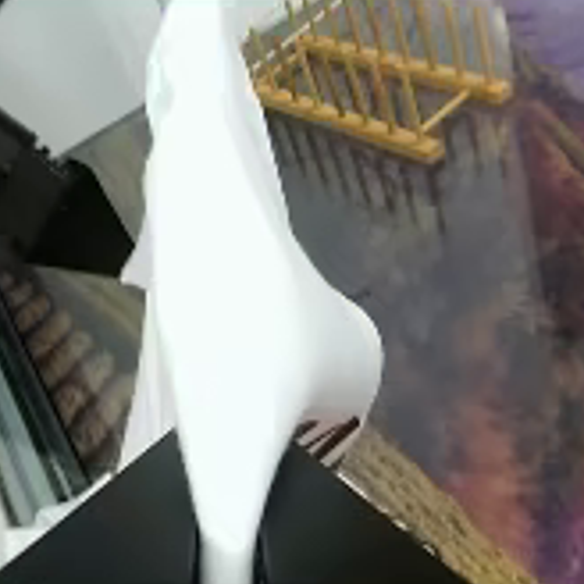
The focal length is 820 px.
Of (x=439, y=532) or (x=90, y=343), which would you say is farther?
(x=90, y=343)

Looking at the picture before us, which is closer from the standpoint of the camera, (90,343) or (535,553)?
(535,553)

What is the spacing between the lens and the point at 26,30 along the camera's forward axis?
3.505 feet

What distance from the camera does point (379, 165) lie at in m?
0.88

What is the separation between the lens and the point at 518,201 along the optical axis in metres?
0.77

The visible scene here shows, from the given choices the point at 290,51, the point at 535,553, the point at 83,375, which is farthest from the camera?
the point at 290,51

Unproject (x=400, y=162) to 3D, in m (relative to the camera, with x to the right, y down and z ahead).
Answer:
(0.112, -0.135, 0.873)

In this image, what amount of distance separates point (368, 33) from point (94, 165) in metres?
0.40

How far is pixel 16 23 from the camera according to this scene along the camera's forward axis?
41.66 inches

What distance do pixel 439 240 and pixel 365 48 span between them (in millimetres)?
409

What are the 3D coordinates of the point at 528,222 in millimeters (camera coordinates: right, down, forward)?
(207, -60, 742)

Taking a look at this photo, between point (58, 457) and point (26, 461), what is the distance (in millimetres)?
33

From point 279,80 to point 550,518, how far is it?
2.402 ft

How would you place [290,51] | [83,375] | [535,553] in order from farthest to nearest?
[290,51], [83,375], [535,553]

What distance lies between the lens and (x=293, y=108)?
40.28 inches

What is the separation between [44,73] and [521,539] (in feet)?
2.88

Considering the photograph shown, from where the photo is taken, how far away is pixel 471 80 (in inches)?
36.50

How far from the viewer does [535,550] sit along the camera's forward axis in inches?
20.19

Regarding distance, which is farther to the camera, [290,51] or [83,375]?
[290,51]

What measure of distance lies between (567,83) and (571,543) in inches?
21.03

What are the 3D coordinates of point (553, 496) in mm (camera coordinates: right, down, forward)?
(168, 132, 537)

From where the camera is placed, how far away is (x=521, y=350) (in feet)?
2.09

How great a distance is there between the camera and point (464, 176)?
0.82m
